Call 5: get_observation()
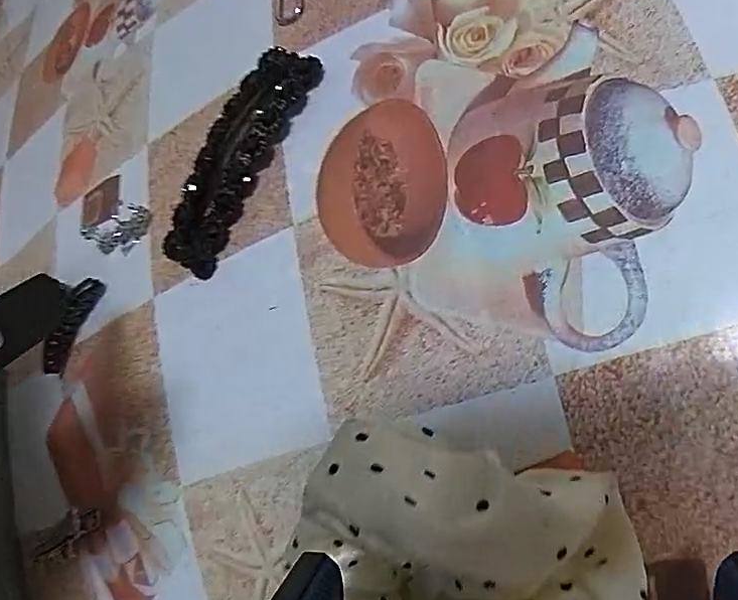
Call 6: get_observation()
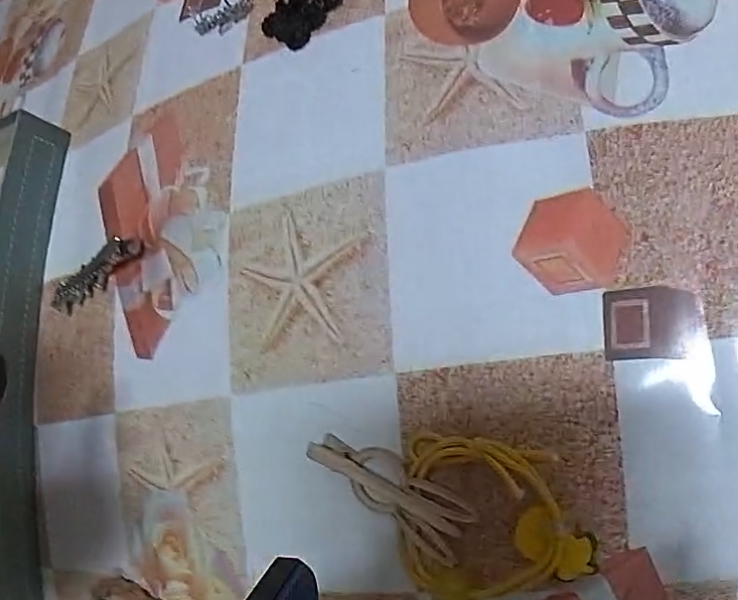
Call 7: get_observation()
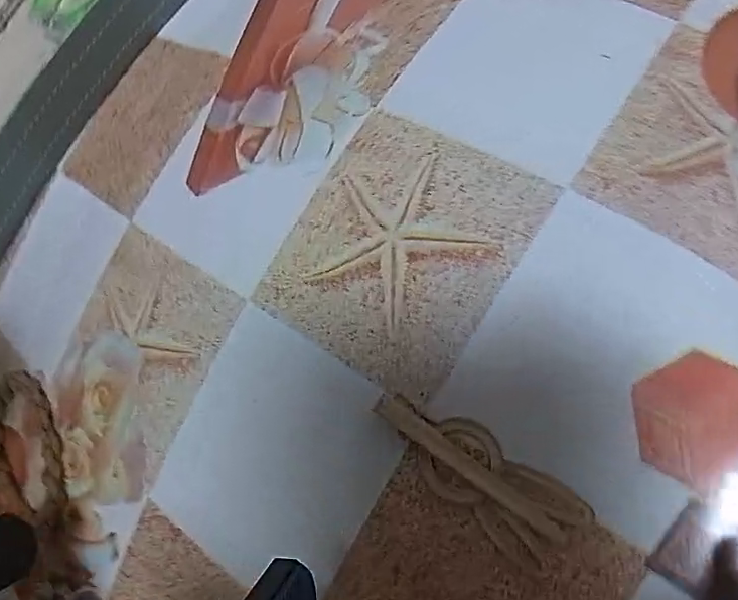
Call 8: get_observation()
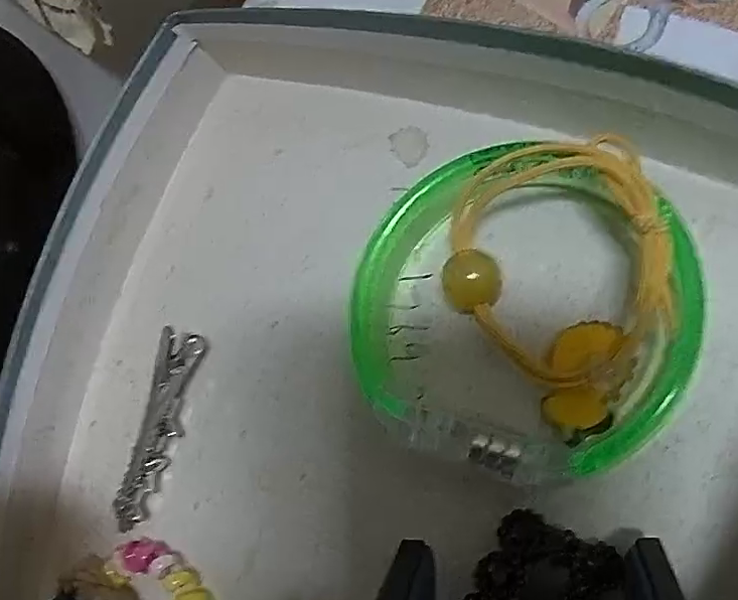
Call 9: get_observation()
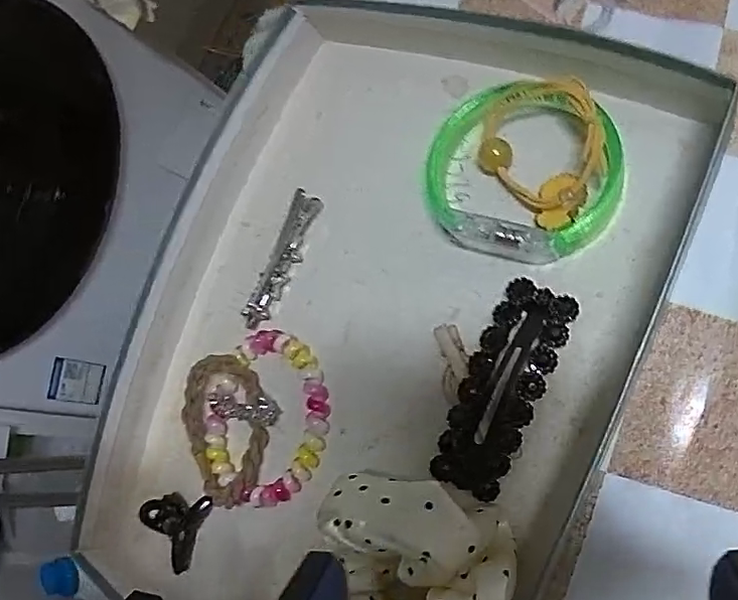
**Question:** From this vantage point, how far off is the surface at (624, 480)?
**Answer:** 20.1 centimeters

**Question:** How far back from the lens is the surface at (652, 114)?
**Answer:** 22.7 centimeters

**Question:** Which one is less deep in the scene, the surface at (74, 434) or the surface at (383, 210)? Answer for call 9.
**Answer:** the surface at (383, 210)

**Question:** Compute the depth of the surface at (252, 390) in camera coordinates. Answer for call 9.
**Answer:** 27.2 centimeters

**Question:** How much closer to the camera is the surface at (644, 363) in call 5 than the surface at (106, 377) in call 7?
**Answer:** 5.8 centimeters

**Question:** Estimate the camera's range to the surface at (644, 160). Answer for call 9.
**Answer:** 22.3 centimeters

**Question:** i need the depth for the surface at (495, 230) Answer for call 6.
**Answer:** 18.2 centimeters

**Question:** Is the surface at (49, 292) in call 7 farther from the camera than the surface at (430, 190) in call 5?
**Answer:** yes

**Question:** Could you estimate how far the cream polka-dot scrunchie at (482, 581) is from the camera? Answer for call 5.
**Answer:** 10.0 centimeters

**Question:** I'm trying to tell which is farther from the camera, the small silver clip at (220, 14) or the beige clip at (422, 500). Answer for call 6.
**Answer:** the small silver clip

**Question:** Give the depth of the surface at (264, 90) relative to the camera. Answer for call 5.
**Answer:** 20.3 centimeters

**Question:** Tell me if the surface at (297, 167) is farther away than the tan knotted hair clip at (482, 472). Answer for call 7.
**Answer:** yes

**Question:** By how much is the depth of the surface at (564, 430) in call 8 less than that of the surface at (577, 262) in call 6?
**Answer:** 4.8 centimeters

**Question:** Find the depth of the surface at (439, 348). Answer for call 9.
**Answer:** 24.0 centimeters

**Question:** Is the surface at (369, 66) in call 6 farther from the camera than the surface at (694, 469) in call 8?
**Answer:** yes

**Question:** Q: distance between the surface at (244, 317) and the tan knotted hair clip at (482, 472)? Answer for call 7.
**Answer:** 8.2 centimeters

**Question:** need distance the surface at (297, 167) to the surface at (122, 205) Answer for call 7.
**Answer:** 7.4 centimeters

